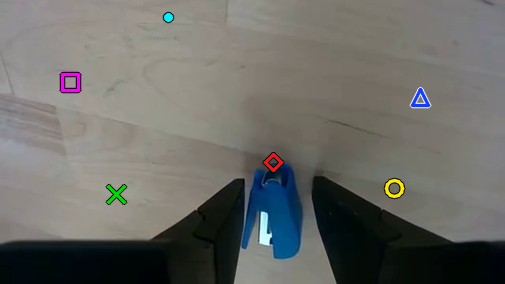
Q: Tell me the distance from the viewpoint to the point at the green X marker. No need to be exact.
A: 0.13 meters
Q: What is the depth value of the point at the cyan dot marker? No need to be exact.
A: 0.09 meters
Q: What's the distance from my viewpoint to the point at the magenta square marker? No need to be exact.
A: 0.11 meters
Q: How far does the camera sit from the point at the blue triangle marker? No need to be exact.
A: 0.08 meters
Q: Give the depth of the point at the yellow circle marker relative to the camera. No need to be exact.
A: 0.10 meters
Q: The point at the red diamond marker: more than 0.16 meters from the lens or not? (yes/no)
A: no
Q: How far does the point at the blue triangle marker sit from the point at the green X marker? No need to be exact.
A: 0.14 meters
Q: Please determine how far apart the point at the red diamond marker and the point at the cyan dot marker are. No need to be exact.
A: 0.07 meters
